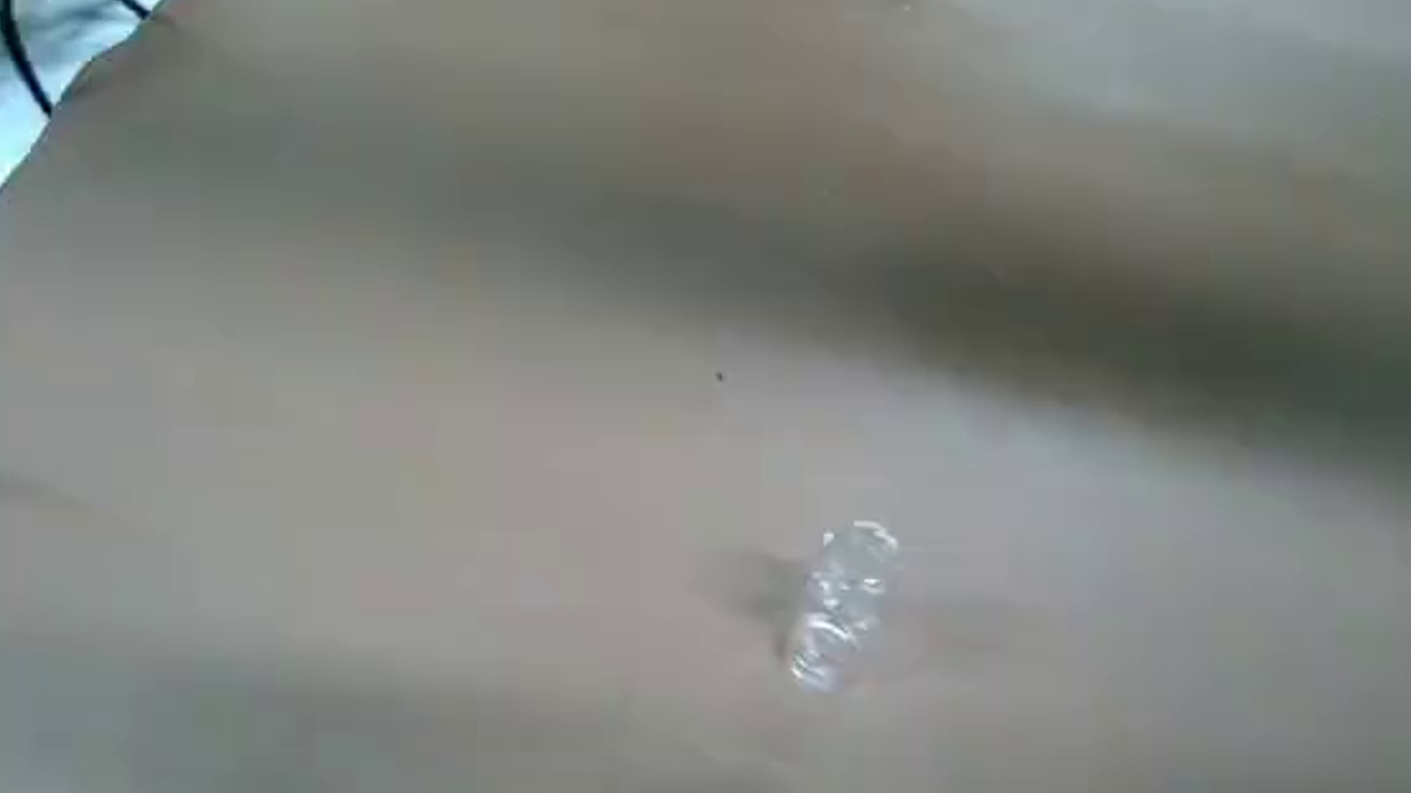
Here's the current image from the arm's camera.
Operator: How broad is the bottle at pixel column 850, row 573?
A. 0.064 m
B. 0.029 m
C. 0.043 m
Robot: B.
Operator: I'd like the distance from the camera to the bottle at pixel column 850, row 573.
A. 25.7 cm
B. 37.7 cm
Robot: B.
